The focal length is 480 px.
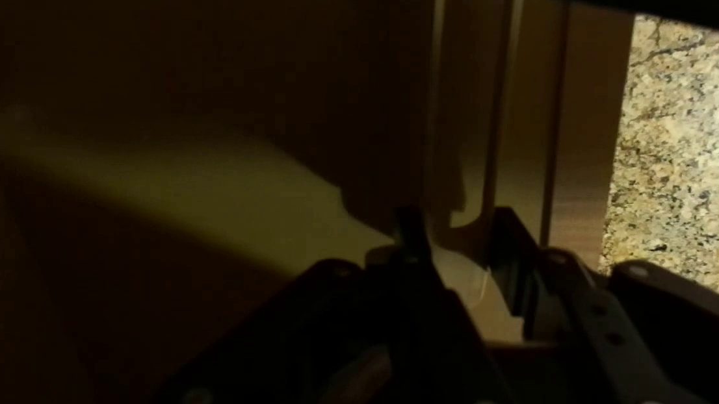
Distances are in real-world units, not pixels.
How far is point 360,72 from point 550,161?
7.8cm

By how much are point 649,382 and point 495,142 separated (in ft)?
0.35

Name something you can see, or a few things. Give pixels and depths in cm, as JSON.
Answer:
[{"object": "bar", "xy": [469, 131], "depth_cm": 16.9}]

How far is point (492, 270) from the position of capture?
0.17m

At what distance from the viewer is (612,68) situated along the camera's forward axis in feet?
0.50

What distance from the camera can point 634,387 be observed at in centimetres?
7.3

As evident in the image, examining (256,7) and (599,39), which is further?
(256,7)

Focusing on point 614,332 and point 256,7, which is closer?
point 614,332

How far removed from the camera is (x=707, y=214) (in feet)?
2.14

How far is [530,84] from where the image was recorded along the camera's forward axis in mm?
161

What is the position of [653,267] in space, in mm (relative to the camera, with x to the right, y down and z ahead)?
(74, 17, 119)

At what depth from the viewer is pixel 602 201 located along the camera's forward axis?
17.2 centimetres

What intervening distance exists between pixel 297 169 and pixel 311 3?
0.07 metres

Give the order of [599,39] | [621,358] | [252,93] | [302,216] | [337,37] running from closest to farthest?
[621,358] → [599,39] → [337,37] → [252,93] → [302,216]

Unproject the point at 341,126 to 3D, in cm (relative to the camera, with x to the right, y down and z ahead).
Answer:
(-0.7, -3.1, 19.5)

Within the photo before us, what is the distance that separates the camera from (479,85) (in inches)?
6.38

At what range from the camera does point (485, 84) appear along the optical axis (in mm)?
161

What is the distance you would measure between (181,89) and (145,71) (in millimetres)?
18
